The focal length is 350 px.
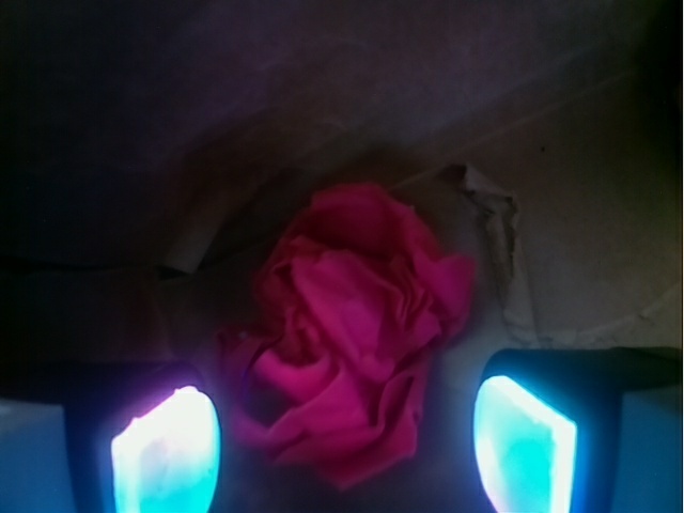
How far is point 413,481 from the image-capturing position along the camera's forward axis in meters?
0.096

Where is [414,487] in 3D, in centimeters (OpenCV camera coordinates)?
(2.5, 6.4, 9.6)

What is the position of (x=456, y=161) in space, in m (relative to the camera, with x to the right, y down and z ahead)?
(0.038, -0.029, 0.102)

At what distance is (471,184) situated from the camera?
97 mm

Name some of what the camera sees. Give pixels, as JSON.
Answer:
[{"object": "red paper", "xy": [353, 331]}]

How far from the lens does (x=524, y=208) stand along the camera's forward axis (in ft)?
0.310

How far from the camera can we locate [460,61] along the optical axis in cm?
9.1

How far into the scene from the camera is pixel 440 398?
0.317ft

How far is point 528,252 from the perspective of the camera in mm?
92

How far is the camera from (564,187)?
0.092 metres

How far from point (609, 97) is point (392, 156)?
0.062m

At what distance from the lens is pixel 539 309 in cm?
8.9

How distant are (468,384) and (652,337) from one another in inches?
1.85

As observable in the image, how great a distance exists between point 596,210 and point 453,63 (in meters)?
0.054
